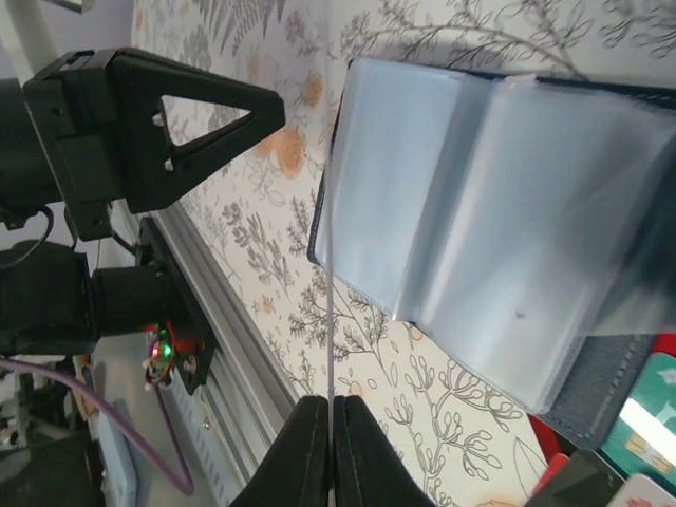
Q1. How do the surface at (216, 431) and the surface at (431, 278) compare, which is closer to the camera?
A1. surface at (431, 278)

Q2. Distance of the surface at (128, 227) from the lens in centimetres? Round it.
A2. 54

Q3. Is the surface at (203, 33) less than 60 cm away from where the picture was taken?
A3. Yes

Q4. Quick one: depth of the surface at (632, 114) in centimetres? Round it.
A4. 12

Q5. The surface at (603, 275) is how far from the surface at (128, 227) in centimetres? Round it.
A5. 53

